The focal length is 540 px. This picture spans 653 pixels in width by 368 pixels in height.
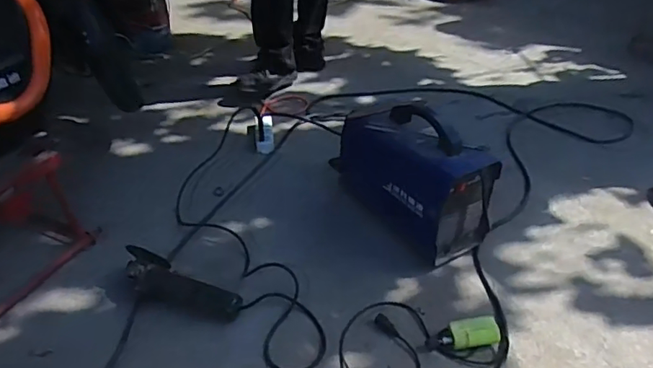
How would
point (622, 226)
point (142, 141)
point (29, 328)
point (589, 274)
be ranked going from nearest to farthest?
point (29, 328) < point (589, 274) < point (622, 226) < point (142, 141)

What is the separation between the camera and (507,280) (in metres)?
1.16

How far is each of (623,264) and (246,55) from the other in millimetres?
1512

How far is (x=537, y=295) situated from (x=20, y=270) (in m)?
1.10

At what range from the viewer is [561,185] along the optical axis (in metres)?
1.44

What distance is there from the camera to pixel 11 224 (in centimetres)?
113.5

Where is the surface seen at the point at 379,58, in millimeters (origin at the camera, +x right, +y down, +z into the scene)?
(203, -478, 2076)

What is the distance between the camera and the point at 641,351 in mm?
1016

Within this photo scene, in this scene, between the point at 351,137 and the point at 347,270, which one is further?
the point at 351,137

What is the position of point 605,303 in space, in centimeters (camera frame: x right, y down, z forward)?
(57.6, 24.6, 111.5)

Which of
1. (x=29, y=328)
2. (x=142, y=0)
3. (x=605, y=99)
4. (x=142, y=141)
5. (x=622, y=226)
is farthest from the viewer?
(x=142, y=0)

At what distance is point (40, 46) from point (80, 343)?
1.993 feet

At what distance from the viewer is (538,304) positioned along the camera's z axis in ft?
3.67

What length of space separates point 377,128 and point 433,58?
1.02m

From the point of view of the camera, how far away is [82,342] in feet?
3.39

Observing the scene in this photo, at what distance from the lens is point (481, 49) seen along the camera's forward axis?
86.99 inches

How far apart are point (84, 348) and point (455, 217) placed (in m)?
0.78

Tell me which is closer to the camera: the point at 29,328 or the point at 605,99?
the point at 29,328

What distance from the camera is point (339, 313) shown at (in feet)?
3.60

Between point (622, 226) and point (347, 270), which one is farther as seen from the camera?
point (622, 226)

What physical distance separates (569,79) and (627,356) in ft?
3.91

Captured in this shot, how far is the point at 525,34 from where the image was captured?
2305mm

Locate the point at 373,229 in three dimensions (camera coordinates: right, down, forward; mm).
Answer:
(109, 105, 1247)
